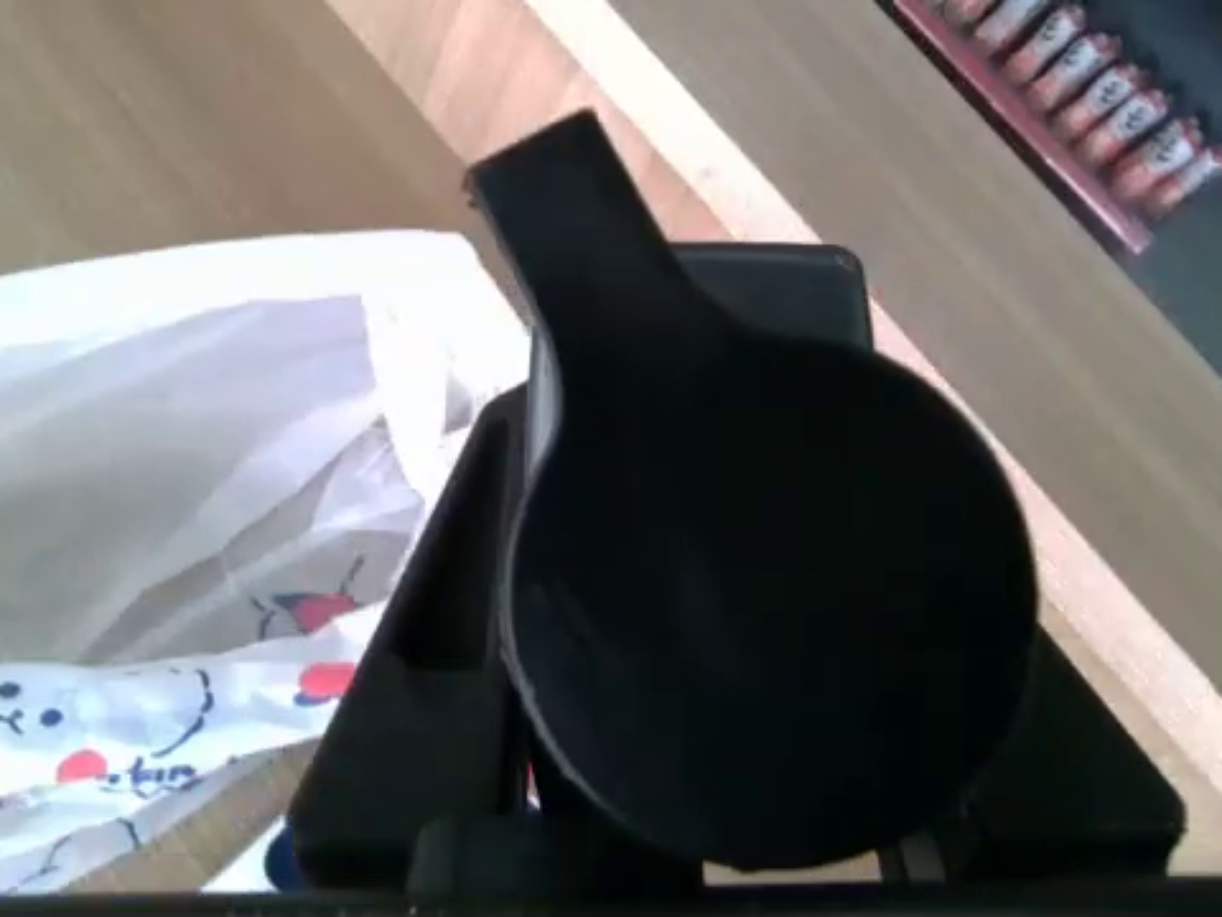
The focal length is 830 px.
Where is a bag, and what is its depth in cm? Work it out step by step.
Position in the image: (126, 447)
Endpoints: (104, 259), (187, 811)
Size in pixels = √((187 - 104)² + (811 - 259)²) = 558 px
Real size ≈ 22.9 cm
Distance from the camera = focal length × real size / size in pixels = 830 × 22.9 / 558 = 34.1 cm
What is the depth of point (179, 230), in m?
0.468
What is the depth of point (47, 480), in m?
0.354
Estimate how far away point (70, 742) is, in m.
0.264
